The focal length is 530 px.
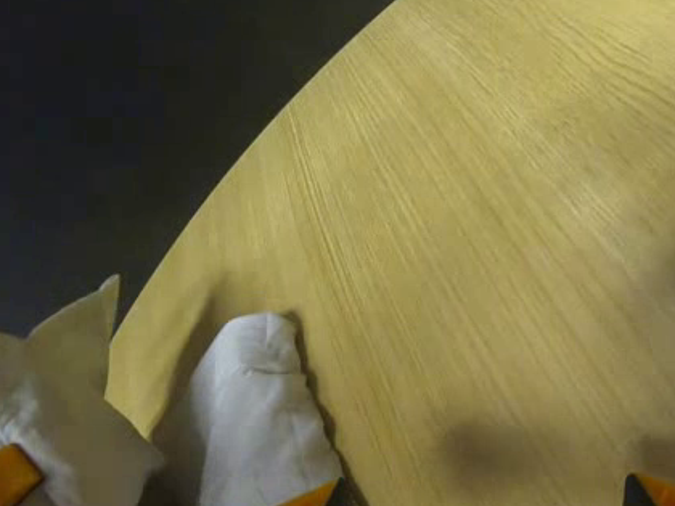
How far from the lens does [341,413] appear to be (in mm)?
304

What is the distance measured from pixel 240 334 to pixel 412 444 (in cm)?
14.6

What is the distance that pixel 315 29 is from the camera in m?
0.519

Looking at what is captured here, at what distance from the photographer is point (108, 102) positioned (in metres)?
0.511

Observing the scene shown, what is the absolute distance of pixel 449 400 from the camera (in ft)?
0.805

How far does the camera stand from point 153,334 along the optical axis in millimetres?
644

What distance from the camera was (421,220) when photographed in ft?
1.020

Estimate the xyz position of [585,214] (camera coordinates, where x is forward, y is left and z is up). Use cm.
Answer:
(22.5, -11.8, 2.2)

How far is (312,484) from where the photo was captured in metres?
0.260

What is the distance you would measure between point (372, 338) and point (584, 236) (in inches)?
5.66

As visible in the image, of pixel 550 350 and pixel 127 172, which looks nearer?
pixel 550 350

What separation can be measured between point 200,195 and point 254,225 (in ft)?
0.614

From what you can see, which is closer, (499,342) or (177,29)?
(499,342)

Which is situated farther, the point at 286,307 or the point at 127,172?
the point at 127,172

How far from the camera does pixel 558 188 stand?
24.3 centimetres

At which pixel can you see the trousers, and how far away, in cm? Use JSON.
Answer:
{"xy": [248, 428], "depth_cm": 29.8}

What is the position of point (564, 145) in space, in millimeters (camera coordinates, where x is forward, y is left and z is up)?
(249, -118, 67)

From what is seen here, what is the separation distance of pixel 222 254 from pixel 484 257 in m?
0.341
